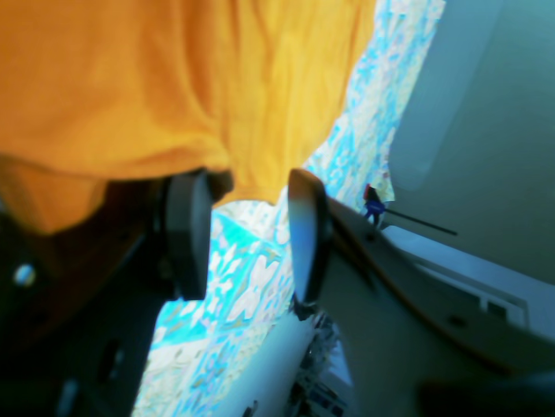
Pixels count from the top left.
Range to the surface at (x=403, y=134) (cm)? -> 72 centimetres
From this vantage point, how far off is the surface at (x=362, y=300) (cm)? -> 8 centimetres
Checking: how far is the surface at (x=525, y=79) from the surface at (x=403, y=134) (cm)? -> 21 centimetres
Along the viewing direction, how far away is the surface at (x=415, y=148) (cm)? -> 73 centimetres
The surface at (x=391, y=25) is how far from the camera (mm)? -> 368 millimetres
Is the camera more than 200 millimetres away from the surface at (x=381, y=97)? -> yep
